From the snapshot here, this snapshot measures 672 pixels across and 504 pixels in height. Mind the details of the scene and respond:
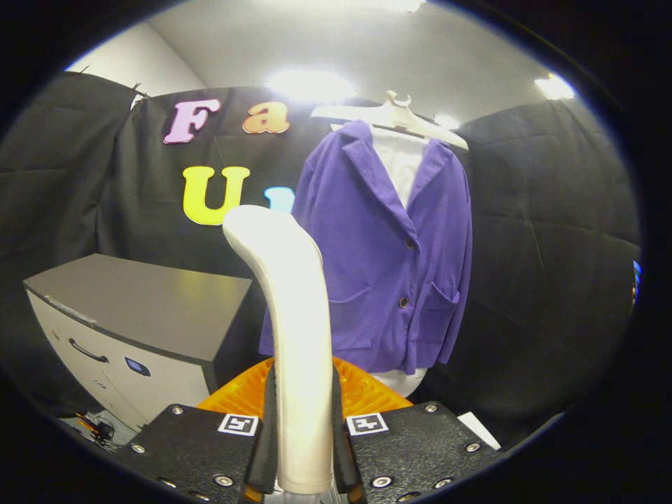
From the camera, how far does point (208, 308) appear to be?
0.30 metres

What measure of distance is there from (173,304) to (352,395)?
0.33 meters

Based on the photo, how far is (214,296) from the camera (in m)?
0.35

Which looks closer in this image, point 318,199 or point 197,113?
point 318,199

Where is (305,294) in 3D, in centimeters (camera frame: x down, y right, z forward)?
(2.6, -1.6, 12.1)

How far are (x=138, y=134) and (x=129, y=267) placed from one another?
3.106 feet

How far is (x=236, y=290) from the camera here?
1.305 ft

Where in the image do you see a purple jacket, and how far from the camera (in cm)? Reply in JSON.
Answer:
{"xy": [388, 260], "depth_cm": 40.9}

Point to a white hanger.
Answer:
[392,115]

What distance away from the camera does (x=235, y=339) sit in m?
0.30

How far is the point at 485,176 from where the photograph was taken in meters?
0.80

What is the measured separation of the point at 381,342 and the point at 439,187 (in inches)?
14.34

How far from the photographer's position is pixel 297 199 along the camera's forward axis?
1.386ft

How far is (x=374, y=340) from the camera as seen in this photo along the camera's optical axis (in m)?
0.40

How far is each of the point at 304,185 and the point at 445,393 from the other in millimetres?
1030

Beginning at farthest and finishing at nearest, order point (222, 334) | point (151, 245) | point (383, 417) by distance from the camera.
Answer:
point (151, 245), point (222, 334), point (383, 417)

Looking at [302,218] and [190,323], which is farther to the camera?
[302,218]

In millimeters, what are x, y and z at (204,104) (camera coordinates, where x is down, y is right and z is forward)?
(-890, -625, 790)

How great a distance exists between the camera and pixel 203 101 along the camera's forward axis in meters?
0.78

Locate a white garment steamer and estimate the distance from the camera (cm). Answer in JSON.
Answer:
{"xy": [290, 316], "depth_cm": 11.4}

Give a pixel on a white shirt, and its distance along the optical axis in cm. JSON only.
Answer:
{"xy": [401, 165], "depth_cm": 41.9}
